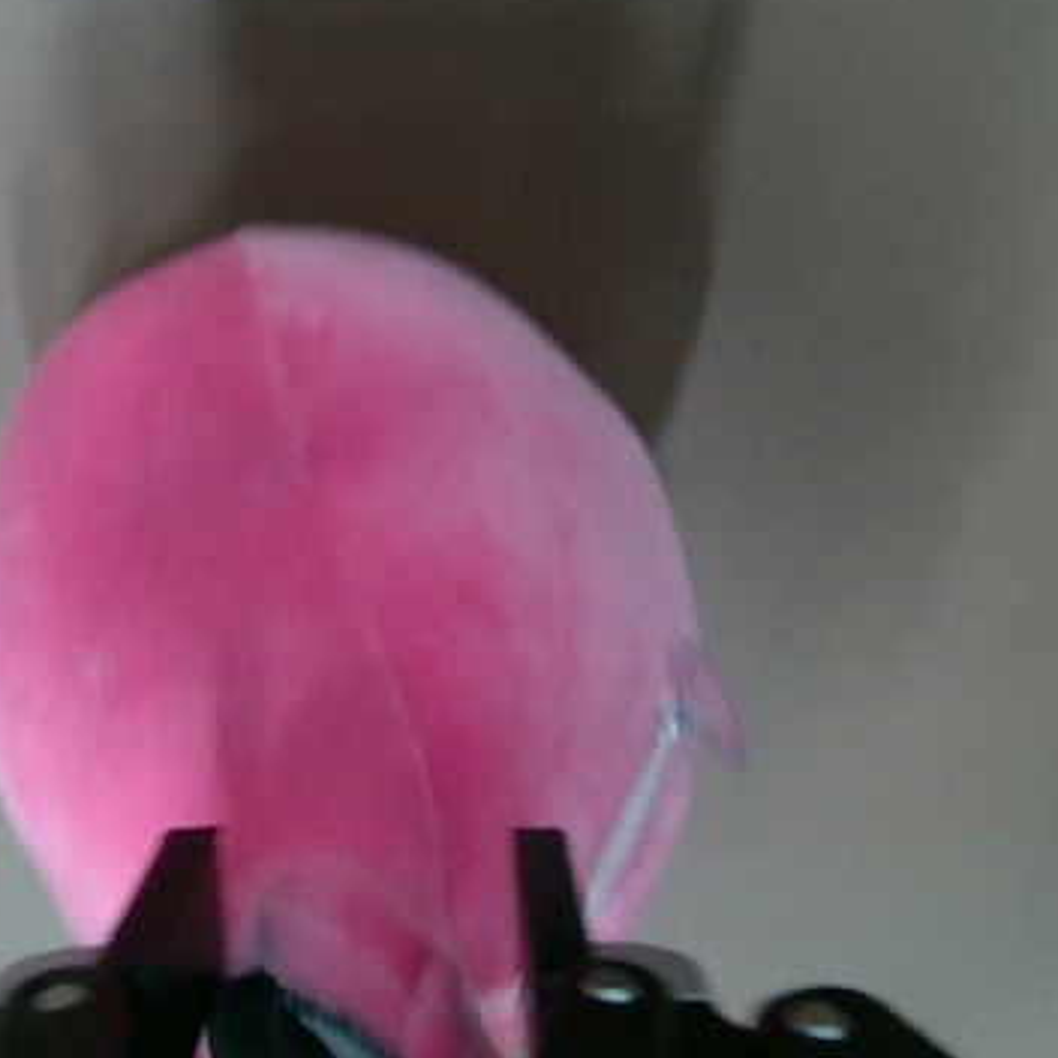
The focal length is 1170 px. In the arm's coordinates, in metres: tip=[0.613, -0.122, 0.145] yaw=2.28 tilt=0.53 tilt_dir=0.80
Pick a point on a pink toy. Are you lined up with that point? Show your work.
Pink toy: at (329, 572)
Spot straight below the gripper: (363, 888)
Error right in the image ~ -0.003 m
Error up in the image ~ 0.024 m
Image right, in the arm's axes = (cos(yaw), sin(yaw)) = (cos(2.28), sin(2.28)) = (-0.651, 0.759)
Image up, in the arm's axes = (-sin(yaw), cos(yaw)) = (-0.759, -0.651)
Move = error right * image right + error up * image up = -0.003 * (-0.651, 0.759) + 0.024 * (-0.759, -0.651) = (-0.016, -0.018) m
New position = tip + move = (0.613, -0.122) + (-0.016, -0.018) = (0.597, -0.140) m
Length of the move = sqrt((-0.016)**2 + (-0.018)**2) = 0.024 m
Lined up (within 0.02 m)? 0.024 >= 0.02, so no
